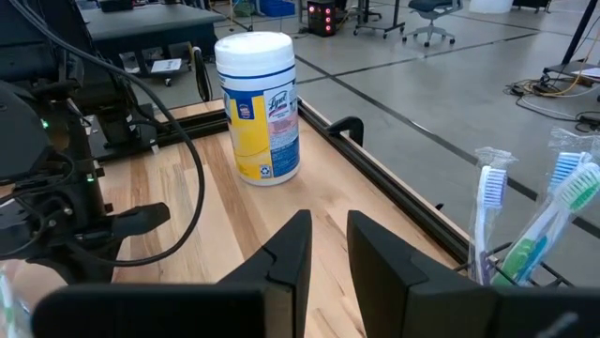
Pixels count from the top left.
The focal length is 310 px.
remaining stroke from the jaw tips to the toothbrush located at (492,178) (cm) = 11.0
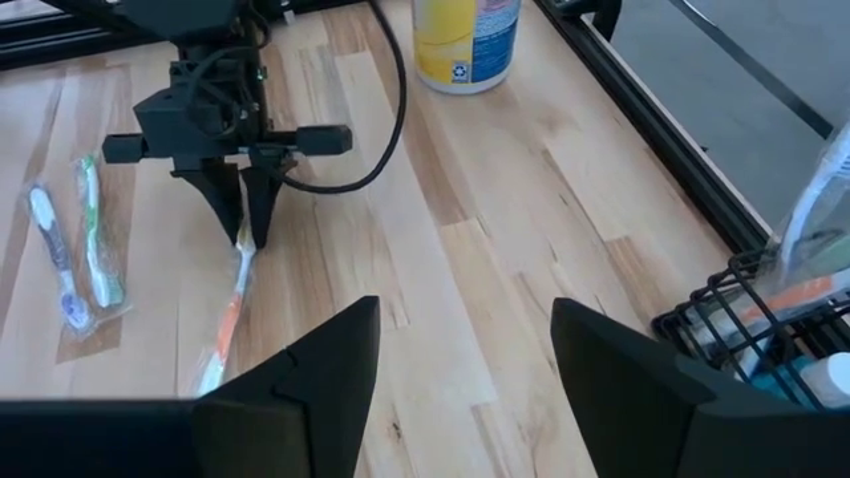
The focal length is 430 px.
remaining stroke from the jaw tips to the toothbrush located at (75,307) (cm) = 20.1
